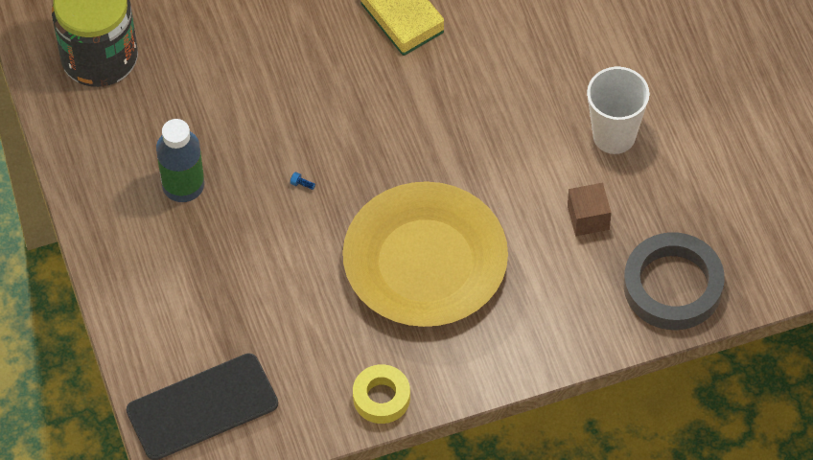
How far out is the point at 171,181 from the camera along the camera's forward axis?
354.4 cm

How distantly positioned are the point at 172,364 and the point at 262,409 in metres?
0.117

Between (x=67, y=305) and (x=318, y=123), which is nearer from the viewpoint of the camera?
(x=318, y=123)

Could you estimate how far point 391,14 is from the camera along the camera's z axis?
3.666 metres

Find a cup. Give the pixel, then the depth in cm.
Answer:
(616,107), 360.9 cm

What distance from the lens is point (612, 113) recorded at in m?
3.618

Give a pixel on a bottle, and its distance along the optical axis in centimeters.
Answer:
(179, 162), 350.7 centimeters

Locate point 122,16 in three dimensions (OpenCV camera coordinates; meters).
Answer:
(-0.319, -0.240, 3.569)

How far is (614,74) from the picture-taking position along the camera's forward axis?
3.559m

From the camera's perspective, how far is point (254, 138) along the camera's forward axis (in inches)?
142.54

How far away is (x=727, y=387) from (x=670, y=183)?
70.1cm

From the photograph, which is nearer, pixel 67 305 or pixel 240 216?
pixel 240 216

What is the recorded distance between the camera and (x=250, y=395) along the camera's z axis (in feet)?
11.327

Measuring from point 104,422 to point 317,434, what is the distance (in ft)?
2.718

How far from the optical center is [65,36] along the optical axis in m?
3.573

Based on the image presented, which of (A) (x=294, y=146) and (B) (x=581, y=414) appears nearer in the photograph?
(A) (x=294, y=146)

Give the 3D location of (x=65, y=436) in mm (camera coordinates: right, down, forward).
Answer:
(-450, 273, 4198)

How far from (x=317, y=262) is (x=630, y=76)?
40.7 centimetres

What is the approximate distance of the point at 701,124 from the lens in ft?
11.890
